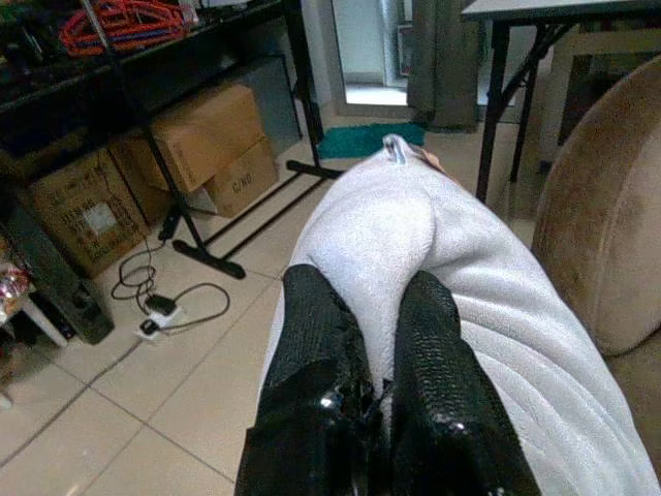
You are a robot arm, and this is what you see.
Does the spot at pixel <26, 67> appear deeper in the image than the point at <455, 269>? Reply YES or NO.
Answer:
YES.
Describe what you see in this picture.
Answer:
My black gripper is at a large pale grey piece of soft fabric in a room with a tiled floor, with boxes, a black rack and cables on the left and a brown rounded piece of furniture on the right.
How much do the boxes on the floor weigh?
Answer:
I can't tell the weight of the boxes from a photo.
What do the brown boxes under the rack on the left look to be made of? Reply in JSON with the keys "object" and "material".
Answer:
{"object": "brown boxes", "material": "cardboard"}
